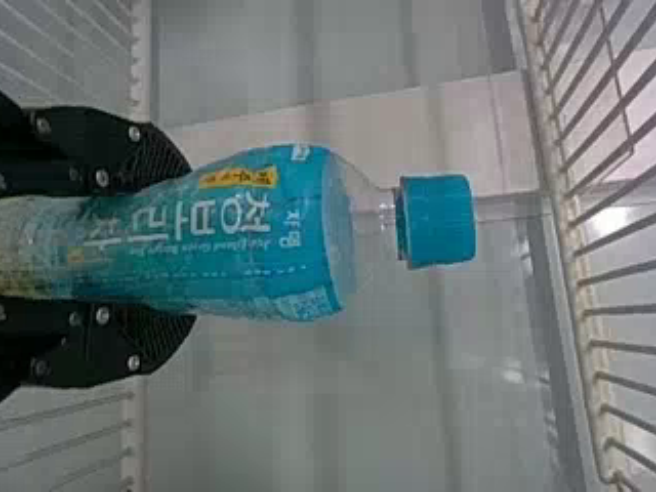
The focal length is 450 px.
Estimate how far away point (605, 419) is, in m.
0.238
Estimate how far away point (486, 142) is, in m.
0.287
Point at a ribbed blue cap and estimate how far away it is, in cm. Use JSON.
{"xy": [437, 220], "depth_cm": 12.9}
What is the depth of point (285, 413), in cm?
30.2
